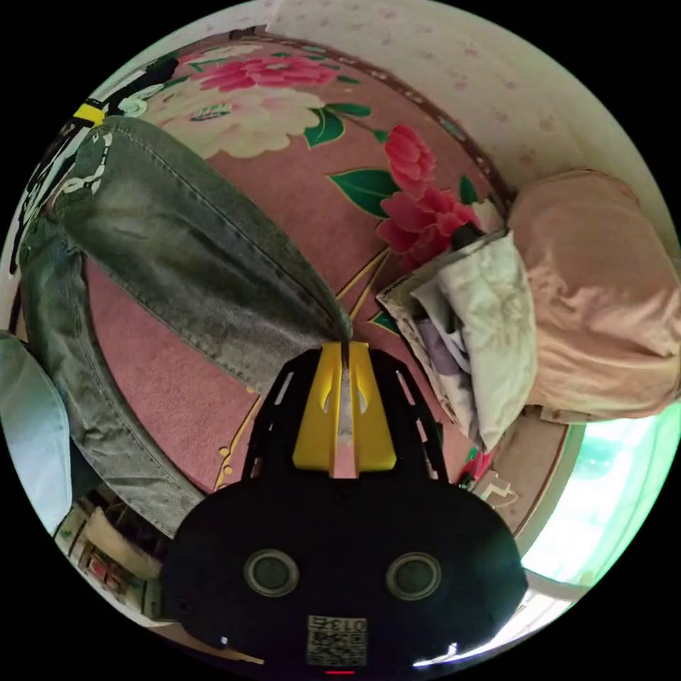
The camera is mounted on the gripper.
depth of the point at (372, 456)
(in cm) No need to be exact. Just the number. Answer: 6
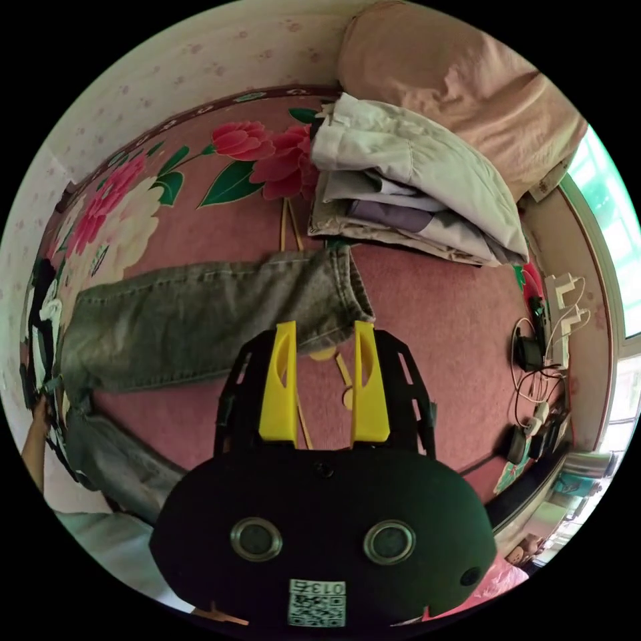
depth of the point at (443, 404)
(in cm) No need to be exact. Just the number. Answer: 28
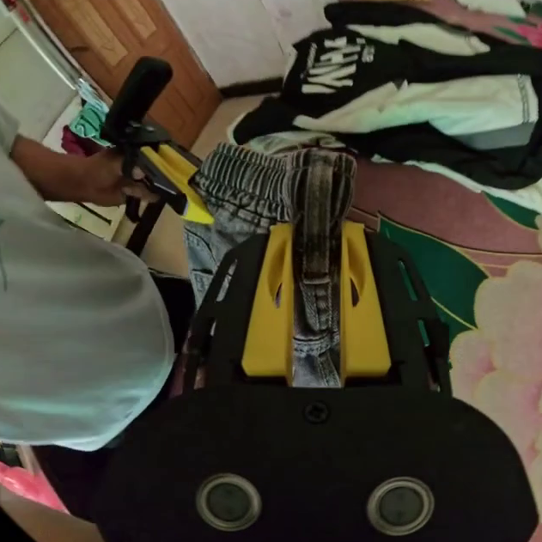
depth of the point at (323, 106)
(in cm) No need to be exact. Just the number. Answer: 36
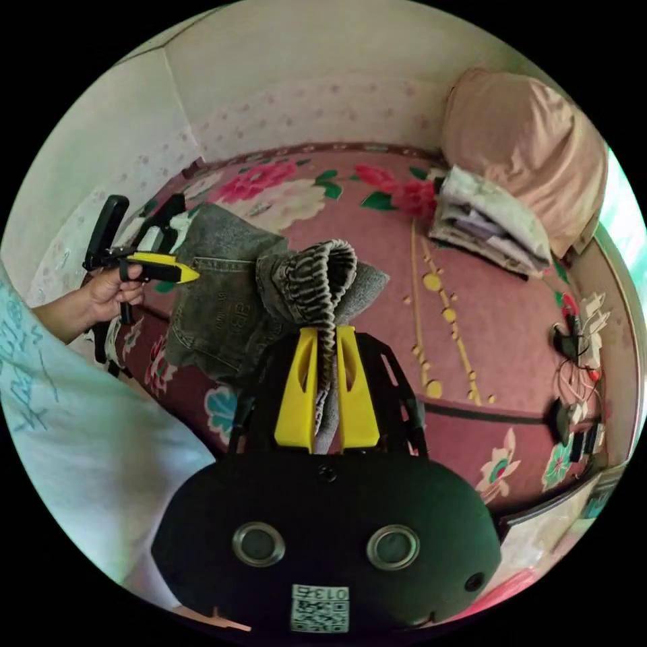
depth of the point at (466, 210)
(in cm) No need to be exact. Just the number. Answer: 37
